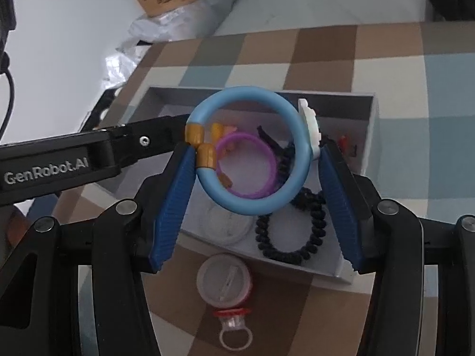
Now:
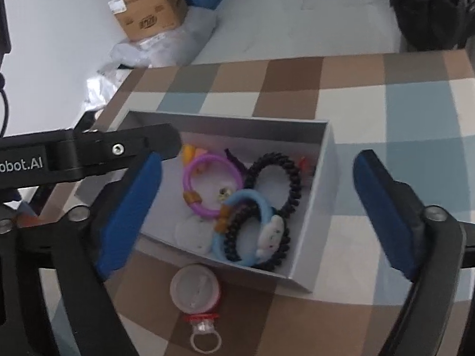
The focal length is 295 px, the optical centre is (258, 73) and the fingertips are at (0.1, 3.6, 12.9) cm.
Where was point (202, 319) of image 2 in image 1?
[232, 314]
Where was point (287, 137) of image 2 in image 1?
[325, 112]
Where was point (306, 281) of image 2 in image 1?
[344, 272]
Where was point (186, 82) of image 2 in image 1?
[209, 55]
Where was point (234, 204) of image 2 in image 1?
[266, 187]
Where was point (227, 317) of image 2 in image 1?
[259, 311]
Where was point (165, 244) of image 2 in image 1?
[188, 233]
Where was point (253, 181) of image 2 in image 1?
[288, 162]
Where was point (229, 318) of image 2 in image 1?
[261, 312]
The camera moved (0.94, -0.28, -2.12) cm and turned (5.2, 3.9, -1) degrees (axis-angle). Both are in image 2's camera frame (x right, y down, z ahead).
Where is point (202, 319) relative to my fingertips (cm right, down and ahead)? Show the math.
Match in image 1: (232, 314)
Lens distortion: too large to triangulate
Estimated depth: about 13.6 cm
Right of the camera: about -3.6 cm
Down from the camera: about 15.6 cm
From the fingertips = (right, down, depth) - fingertips = (-3.6, 15.6, 13.6) - (0.1, 3.6, 12.9) = (-3.7, 12.0, 0.7) cm
Between the fingers? no
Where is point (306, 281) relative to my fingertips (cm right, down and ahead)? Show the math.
Match in image 1: (344, 272)
Lens distortion: noticeable, but triangulation still works here
Without the rotation = (344, 272) rotated by (-5.2, -3.9, 1) degrees = (324, 311)
Parallax in y = 311 - 281 = 30 px
Pixels from centre = 311 - 73 = 238 px
Depth = (focal length * move down - pixels from centre * move ahead) / parallax = (295 * (-0.28) - 238 * (-2.12)) / 30 = (-82.6 - (-504.56)) / 30 = 421.96 / 30 = 14.1 cm
Right of the camera: about 2.8 cm
Down from the camera: about 12.3 cm
From the fingertips = (right, down, depth) - fingertips = (2.8, 12.3, 14.1) - (0.1, 3.6, 12.9) = (2.7, 8.7, 1.2) cm
Between the fingers? no
